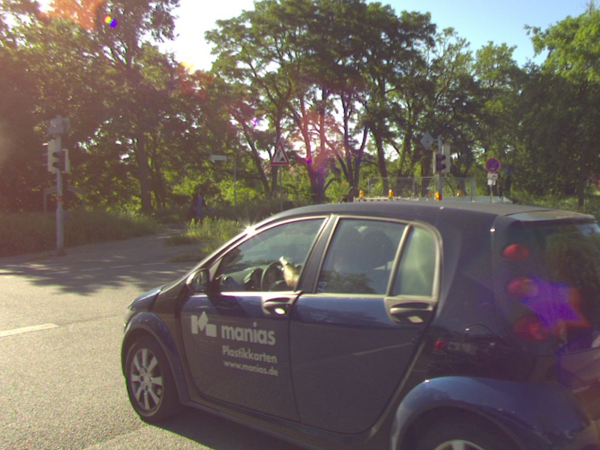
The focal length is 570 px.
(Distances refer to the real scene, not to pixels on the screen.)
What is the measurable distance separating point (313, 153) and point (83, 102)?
17.0 meters

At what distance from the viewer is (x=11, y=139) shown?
22.8m

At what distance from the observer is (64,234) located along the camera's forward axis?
18.0 m

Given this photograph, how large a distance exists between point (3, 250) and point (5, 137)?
7805 mm

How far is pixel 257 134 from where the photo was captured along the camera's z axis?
39.1m

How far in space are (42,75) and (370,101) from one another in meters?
25.8

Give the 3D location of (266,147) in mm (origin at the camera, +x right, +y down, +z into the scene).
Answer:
(-1981, -4718, 35690)

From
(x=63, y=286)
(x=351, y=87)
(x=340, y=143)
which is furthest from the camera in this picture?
(x=340, y=143)

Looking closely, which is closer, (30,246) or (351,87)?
(30,246)

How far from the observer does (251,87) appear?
43296mm

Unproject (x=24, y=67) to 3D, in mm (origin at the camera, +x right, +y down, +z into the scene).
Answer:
(-11177, -6313, 24323)

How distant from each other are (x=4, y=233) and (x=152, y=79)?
17.8m

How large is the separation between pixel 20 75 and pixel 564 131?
24026mm

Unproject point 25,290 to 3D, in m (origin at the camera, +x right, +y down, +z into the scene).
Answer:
(-4.39, 1.02, 9.78)

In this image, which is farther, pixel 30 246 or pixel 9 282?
pixel 30 246

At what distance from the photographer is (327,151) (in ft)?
139

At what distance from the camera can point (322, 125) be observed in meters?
38.7

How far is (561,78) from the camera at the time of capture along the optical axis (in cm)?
2682

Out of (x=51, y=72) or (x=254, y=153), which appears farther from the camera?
(x=254, y=153)

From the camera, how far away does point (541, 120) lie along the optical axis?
2974 centimetres

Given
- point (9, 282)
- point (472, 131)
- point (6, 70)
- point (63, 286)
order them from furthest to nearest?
point (472, 131) → point (6, 70) → point (9, 282) → point (63, 286)

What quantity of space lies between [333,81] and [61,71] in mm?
14861

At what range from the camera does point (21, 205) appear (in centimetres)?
4815
